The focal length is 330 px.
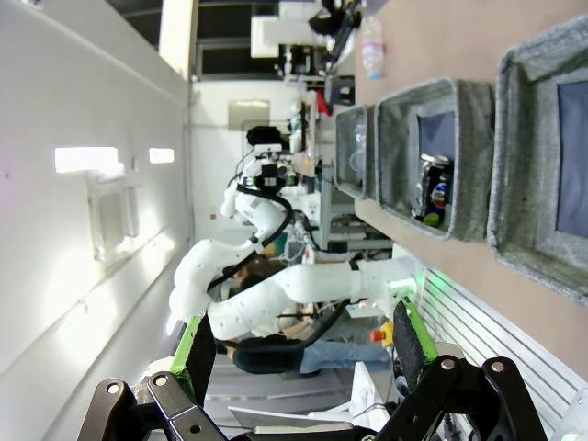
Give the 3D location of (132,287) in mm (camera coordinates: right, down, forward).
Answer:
(-1636, 598, 3164)

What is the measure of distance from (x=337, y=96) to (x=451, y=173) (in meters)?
3.123

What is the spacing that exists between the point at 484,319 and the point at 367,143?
45.5 centimetres

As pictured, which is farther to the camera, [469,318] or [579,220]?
[469,318]

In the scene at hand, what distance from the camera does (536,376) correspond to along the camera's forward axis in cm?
43.1

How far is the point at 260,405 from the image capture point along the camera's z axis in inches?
124.77

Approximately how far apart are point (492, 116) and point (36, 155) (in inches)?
91.45

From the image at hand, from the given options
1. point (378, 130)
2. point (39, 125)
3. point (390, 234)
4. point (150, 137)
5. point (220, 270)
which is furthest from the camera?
point (150, 137)

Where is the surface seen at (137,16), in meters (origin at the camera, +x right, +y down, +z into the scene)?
(-2.541, -3.490, 4.326)

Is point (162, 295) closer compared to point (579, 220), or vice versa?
point (579, 220)

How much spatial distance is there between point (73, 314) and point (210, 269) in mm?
1724

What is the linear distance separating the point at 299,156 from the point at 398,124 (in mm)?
1935

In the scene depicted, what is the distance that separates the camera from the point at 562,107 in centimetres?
25.3

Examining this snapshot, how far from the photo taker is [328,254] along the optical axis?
7.985 feet

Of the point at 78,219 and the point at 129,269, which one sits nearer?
the point at 78,219

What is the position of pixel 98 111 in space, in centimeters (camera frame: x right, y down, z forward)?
(-171.5, -103.8, 251.9)

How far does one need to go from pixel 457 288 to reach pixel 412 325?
699mm

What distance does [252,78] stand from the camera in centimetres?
549.1

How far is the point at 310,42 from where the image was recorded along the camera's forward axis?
4201 mm

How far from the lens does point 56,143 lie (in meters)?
1.898

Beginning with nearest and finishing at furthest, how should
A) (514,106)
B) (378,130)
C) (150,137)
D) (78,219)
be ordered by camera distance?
(514,106) → (378,130) → (78,219) → (150,137)

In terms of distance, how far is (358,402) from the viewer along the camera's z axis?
1085mm

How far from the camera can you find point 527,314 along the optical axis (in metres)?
0.333
